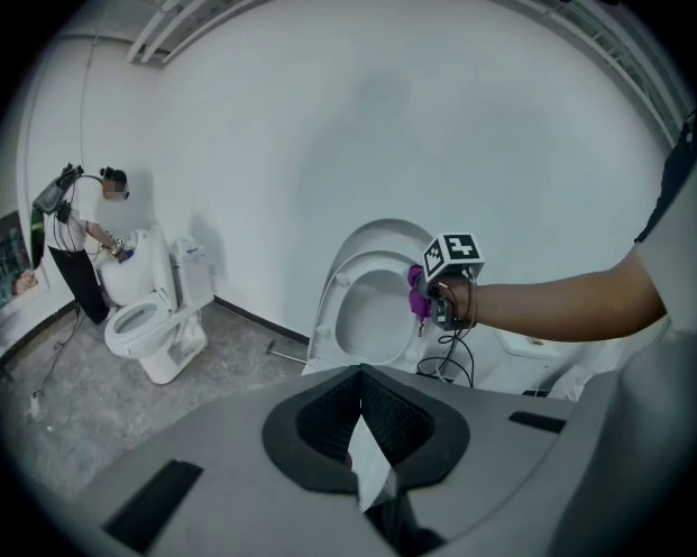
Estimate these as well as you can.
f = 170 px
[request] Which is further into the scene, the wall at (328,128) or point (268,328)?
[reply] point (268,328)
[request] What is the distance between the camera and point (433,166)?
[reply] about 23.1 in
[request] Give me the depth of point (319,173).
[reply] about 29.0 in
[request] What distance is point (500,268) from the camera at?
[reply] about 25.6 in
